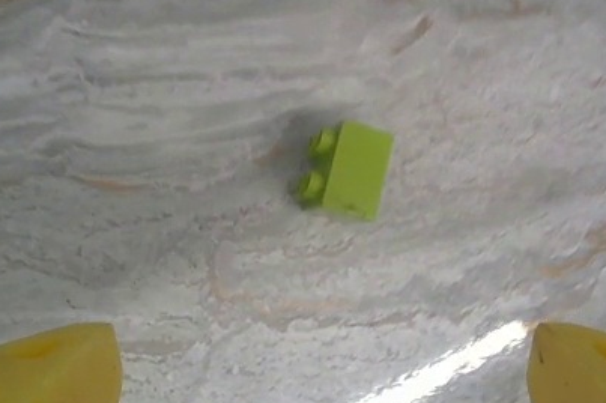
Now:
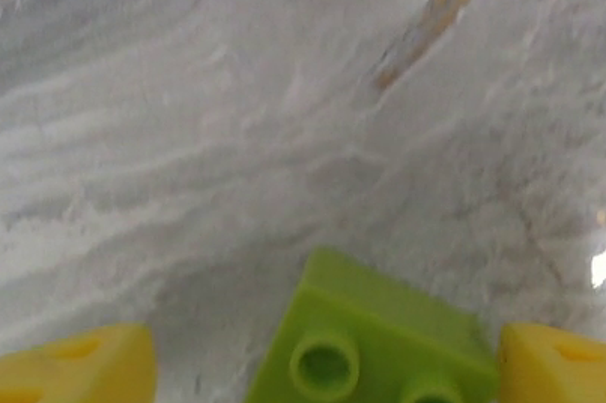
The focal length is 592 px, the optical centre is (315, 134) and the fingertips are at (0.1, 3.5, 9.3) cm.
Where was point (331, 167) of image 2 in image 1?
[373, 80]
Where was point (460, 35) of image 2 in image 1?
[425, 40]
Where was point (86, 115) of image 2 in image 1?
[276, 37]
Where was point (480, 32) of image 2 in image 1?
[432, 41]
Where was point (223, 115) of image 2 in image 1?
[334, 49]
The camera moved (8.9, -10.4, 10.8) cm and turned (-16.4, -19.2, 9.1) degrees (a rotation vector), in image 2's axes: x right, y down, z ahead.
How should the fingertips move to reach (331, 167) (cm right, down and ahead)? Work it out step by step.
In image 1: (373, 80)
Lens distortion: small
Corrected for the turn = (373, 80) rotated by (16.4, 19.2, -9.1) degrees = (576, -144)
Parallax in y = -144 - 167 = -311 px
Pixels from centre = -144 - 134 = -278 px
Depth = (focal length × move down - pixels from centre × move ahead) / parallax = (592 × (-10.4) - (-278) × 10.8) / (-311) = (-6156.8 - (-3002.4)) / (-311) = -3154.4 / (-311) = 10.1 cm
Right of the camera = (x - centre x) × depth / focal length = (331 - 315) × 10.1 / 592 = 0.3 cm
Down from the camera = (y - centre y) × depth / focal length = (167 - 134) × 10.1 / 592 = 0.6 cm
From the fingertips = (right, down, depth) - fingertips = (0.3, 0.6, 10.1) - (0.1, 3.5, 9.3) = (0.2, -2.9, 0.8) cm
Between the fingers? no
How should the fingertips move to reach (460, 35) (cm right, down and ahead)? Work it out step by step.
In image 1: (425, 40)
Lens distortion: small
Corrected for the turn = (425, 40) rotated by (16.4, 19.2, -9.1) degrees = (642, -215)
Parallax in y = -215 - 35 = -250 px
Pixels from centre = -215 - 134 = -349 px
Depth = (focal length × move down - pixels from centre × move ahead) / parallax = (592 × (-10.4) - (-349) × 10.8) / (-250) = (-6156.8 - (-3769.2)) / (-250) = -2387.6 / (-250) = 9.6 cm
Right of the camera = (x - centre x) × depth / focal length = (460 - 315) × 9.6 / 592 = 2.4 cm
Down from the camera = (y - centre y) × depth / focal length = (35 - 134) × 9.6 / 592 = -1.6 cm
From the fingertips = (right, down, depth) - fingertips = (2.4, -1.6, 9.6) - (0.1, 3.5, 9.3) = (2.3, -5.1, 0.3) cm
Between the fingers? no
